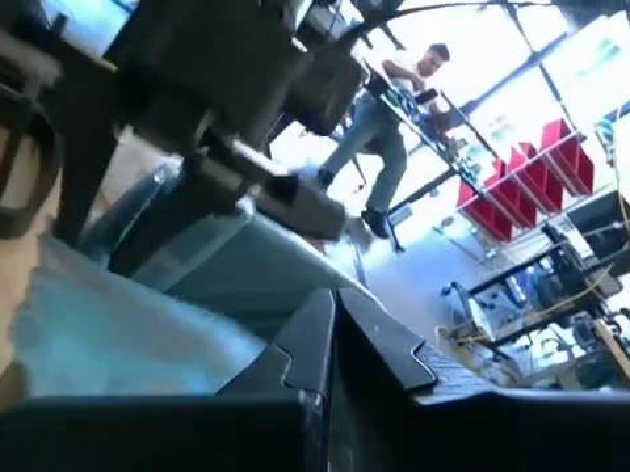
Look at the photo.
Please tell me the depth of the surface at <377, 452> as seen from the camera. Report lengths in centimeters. about 7.3 centimeters
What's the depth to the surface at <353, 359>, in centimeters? about 8.4 centimeters
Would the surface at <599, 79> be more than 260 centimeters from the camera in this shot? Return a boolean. true
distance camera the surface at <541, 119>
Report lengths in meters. about 4.255 meters
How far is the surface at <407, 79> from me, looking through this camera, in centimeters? about 290.1 centimeters
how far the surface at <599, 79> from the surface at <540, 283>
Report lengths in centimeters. about 218.6 centimeters
